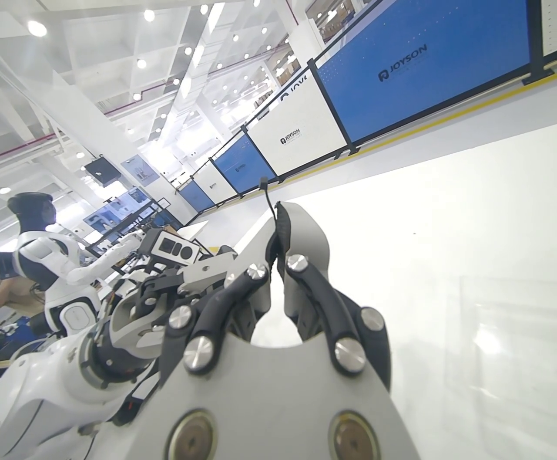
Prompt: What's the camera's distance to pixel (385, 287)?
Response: The depth is 266mm.

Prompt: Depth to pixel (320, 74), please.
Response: Close to 1957mm.

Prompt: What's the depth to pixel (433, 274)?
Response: It's about 241mm away.

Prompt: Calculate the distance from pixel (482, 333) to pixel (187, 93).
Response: They're about 7308mm apart.

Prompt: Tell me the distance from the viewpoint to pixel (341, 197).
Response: About 524mm.

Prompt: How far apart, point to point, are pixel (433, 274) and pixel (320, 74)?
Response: Around 2325mm, point to point.

